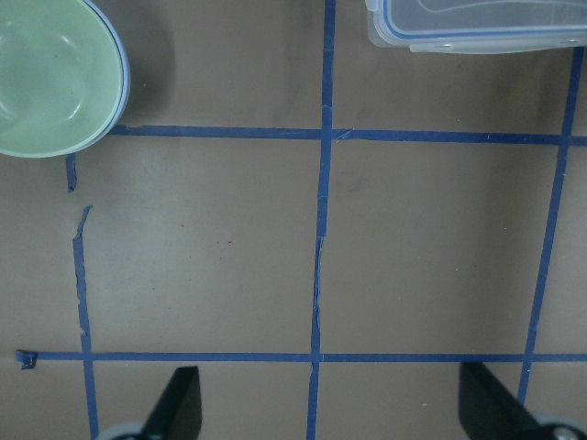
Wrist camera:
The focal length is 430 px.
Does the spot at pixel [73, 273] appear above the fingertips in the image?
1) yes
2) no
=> 1
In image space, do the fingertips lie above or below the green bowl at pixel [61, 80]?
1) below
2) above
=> 1
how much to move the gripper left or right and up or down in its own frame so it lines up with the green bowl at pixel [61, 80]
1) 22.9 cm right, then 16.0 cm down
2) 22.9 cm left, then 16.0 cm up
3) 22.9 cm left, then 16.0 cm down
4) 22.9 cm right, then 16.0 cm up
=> 2
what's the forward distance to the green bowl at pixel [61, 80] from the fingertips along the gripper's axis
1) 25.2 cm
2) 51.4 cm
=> 1
